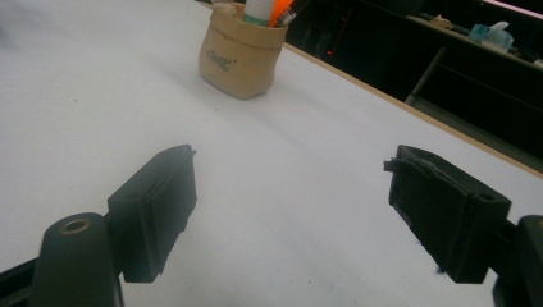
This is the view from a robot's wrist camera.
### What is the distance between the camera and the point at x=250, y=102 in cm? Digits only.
29.7

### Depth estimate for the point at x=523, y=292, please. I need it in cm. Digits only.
6.0

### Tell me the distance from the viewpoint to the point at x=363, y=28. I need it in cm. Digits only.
172.6

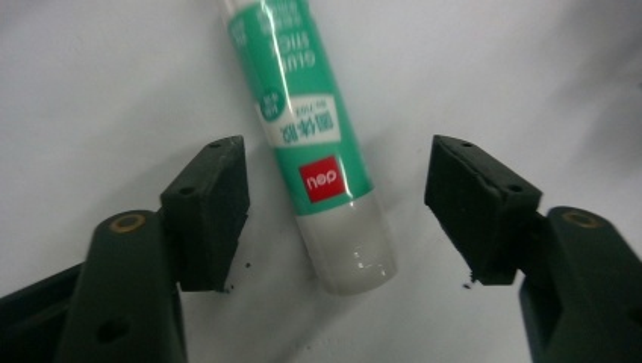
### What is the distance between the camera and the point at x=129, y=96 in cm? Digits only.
9.9

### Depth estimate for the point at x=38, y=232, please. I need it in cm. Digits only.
9.5

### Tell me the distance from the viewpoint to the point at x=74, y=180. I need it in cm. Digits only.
9.7

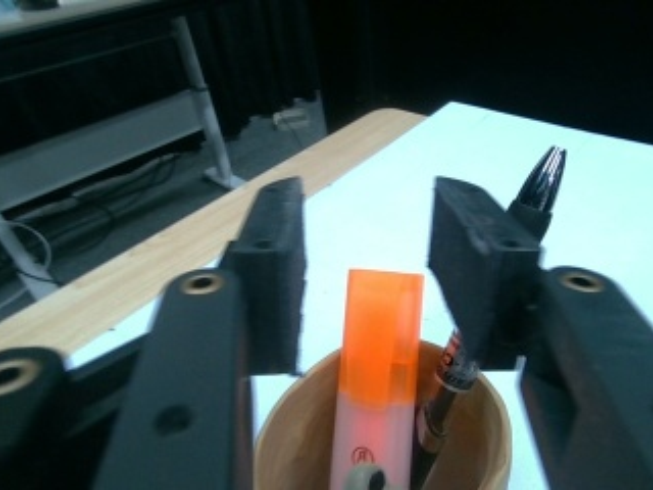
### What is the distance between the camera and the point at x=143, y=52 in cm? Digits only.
149.3

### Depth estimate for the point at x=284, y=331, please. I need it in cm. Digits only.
8.4

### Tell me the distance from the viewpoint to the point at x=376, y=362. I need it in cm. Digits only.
13.1

